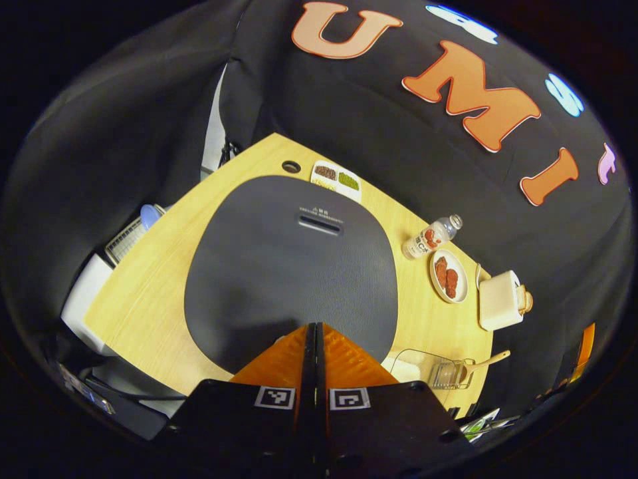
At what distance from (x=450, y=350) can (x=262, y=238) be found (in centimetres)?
64.0

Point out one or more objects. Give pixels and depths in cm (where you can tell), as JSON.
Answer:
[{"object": "clear holder", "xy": [450, 374]}, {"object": "clear rice container", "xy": [411, 364]}, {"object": "white crate", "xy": [129, 238]}, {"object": "dark grey rice cooker lid", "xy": [288, 266], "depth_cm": 19.6}, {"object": "wooden spoon", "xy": [486, 362]}]

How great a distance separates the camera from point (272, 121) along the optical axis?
2.457 ft

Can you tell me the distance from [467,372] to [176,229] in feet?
2.506

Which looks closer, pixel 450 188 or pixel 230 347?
pixel 230 347

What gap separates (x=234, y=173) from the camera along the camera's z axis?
0.523 meters

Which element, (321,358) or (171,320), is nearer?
(321,358)

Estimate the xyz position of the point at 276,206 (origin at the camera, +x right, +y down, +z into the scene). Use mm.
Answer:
(-47, -41, 227)

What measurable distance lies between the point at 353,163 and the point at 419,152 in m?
0.244

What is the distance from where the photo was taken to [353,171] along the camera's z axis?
74.4cm

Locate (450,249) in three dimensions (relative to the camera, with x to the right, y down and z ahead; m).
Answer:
(0.516, 0.041, 0.720)

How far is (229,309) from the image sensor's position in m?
0.150

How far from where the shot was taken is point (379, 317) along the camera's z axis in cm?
21.3

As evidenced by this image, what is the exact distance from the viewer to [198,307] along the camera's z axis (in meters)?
0.139

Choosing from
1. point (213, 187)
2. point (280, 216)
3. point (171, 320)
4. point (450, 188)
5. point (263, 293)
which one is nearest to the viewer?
point (263, 293)

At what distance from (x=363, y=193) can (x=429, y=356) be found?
581 mm

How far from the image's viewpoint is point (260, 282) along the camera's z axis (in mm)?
175

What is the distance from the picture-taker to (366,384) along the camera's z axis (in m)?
0.070
